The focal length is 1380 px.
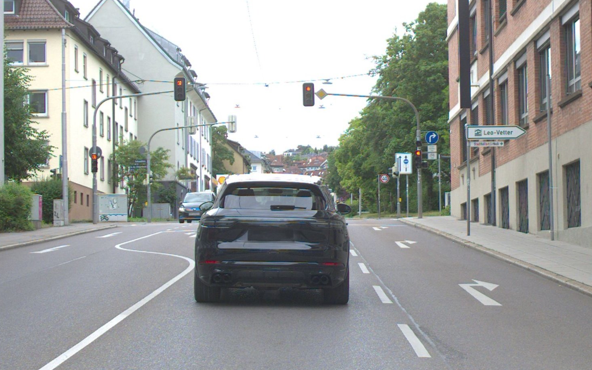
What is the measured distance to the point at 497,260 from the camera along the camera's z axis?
30249 mm

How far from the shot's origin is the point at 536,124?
1662 inches

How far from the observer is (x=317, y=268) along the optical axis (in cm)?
1660

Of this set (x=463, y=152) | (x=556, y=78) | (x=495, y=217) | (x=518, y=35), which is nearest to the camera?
(x=556, y=78)

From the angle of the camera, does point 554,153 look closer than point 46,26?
Yes

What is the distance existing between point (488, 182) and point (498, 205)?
2.78m

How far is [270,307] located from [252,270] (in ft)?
3.61

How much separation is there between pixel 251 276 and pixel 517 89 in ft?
101

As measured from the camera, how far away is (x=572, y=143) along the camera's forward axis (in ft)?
113

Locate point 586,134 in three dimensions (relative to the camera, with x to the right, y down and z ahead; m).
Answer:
(6.91, -1.19, 32.81)

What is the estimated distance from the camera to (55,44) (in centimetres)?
8020

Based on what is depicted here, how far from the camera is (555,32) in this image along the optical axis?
36.7 metres

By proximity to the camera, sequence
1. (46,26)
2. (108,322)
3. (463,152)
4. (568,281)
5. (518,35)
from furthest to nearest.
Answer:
(46,26)
(463,152)
(518,35)
(568,281)
(108,322)

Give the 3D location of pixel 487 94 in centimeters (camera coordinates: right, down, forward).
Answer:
(723, -341, 5216)

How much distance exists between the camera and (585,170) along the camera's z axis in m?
33.6

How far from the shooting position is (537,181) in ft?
132

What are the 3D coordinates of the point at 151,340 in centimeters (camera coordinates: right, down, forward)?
(-144, 153, 1367)

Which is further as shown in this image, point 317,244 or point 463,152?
point 463,152

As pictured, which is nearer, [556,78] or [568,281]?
[568,281]

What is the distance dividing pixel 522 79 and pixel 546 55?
4.60 m

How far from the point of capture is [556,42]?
37.5 meters

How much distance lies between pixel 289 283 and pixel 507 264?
41.5ft

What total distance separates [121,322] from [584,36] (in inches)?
861
